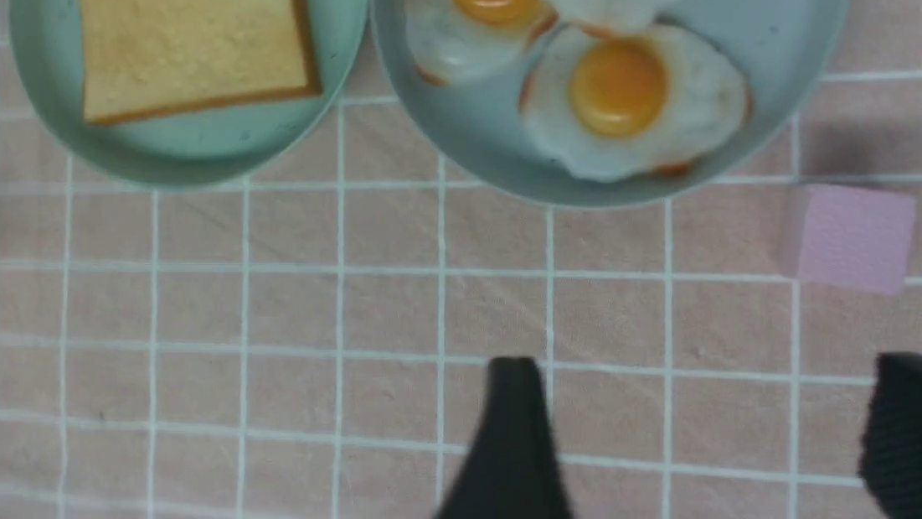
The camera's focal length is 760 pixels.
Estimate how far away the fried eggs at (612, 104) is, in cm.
29.5
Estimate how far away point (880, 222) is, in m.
0.26
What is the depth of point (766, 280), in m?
0.31
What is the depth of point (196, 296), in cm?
37.0
